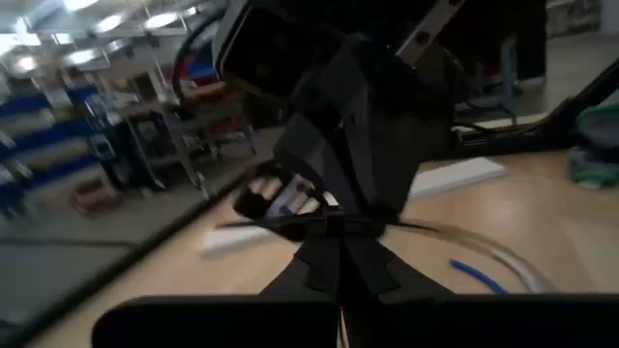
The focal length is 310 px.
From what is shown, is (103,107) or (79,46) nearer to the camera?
(103,107)

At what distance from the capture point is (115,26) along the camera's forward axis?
14.124 ft

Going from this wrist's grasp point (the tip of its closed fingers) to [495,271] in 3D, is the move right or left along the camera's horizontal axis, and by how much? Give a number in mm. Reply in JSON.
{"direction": "right", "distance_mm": 135}

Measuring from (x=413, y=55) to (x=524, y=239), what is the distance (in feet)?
0.716

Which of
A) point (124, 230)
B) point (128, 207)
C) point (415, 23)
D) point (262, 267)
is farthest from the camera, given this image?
point (128, 207)

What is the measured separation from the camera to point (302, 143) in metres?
0.158

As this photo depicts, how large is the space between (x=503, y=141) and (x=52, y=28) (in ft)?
18.219

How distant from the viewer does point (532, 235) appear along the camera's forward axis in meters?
0.273

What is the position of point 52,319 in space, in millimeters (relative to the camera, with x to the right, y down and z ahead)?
(-275, 152, 329)

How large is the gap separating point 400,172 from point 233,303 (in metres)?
0.094

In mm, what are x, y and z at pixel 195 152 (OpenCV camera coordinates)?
(-1462, -309, 3955)

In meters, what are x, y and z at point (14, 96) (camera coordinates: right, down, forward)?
(-3.597, -0.977, 3.763)

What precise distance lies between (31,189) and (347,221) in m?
5.142

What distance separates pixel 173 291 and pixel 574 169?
1.481 ft

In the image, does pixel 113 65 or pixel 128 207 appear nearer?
pixel 128 207

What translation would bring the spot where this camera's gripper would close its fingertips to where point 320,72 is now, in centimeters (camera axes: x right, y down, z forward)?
(-0.6, -7.0, 4.4)

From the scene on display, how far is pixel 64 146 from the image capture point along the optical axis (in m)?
4.016

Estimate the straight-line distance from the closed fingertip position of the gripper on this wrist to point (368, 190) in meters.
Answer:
0.019

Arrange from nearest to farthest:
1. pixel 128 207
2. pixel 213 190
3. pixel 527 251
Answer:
pixel 527 251
pixel 213 190
pixel 128 207

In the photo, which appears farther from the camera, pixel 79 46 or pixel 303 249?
pixel 79 46

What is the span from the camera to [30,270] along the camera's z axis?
2401 millimetres

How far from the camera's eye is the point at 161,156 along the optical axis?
3506 mm

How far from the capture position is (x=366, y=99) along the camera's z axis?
0.122 meters

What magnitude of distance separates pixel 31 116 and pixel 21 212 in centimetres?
118.3

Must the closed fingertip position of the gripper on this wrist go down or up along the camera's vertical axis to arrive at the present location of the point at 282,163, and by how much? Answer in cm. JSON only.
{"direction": "up", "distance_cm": 2.7}

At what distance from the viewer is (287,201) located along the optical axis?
188mm

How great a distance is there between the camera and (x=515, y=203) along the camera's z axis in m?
0.323
